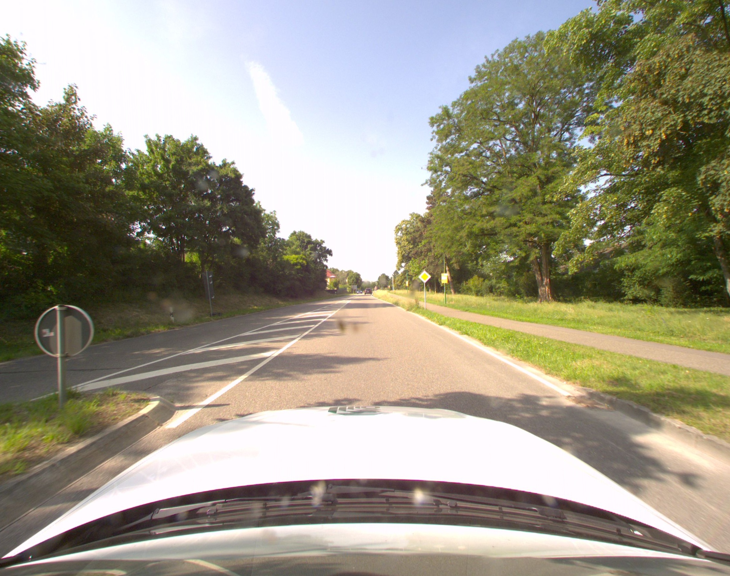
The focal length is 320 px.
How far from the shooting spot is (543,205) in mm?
24125

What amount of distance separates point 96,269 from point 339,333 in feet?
42.2

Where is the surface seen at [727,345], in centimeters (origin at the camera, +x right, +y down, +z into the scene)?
(845, 134, 790)

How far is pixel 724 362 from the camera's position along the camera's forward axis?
6535 millimetres

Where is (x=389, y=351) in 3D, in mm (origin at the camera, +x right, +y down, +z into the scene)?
(572, 1548, 7895)

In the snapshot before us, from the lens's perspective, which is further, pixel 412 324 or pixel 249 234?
pixel 249 234

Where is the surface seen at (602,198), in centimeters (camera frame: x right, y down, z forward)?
(894, -335, 1249)

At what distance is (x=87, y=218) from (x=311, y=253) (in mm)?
51633

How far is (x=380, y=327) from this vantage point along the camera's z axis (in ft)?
41.8

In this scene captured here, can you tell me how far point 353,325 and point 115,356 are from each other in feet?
27.2

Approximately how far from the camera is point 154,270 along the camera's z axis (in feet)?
70.3

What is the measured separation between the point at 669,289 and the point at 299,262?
41757 mm

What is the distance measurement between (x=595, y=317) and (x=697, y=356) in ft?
20.6

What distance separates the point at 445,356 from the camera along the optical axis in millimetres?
7495

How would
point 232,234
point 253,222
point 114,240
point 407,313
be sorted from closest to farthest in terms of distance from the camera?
point 114,240, point 407,313, point 253,222, point 232,234

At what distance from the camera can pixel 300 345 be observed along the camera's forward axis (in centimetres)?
882

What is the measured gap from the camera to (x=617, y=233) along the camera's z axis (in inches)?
485

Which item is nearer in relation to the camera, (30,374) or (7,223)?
(30,374)

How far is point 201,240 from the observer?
2614 centimetres

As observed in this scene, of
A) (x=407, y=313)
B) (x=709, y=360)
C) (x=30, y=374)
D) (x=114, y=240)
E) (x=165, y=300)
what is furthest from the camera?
(x=165, y=300)

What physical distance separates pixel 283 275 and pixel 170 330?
27.5 meters

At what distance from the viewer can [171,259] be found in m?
22.6

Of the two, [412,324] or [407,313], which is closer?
[412,324]
